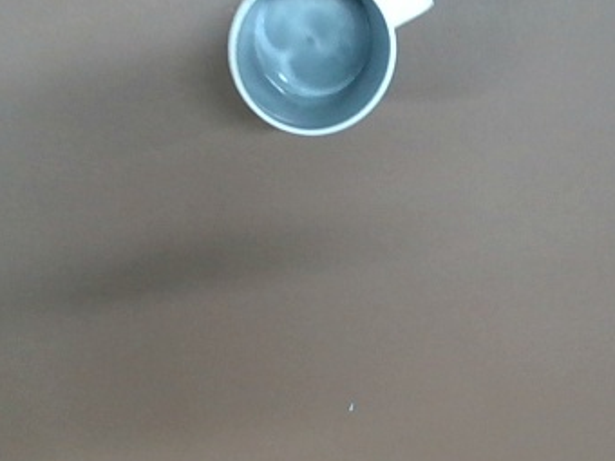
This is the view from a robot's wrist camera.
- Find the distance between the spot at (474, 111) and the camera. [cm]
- Approx. 45.6 cm.
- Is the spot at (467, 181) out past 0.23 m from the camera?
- Yes.
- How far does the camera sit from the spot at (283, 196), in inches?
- Approx. 18.8 in.
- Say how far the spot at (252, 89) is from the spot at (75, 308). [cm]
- Approx. 22.7 cm.
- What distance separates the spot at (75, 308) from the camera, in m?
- Approx. 0.506 m.
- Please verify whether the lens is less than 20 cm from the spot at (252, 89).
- No.
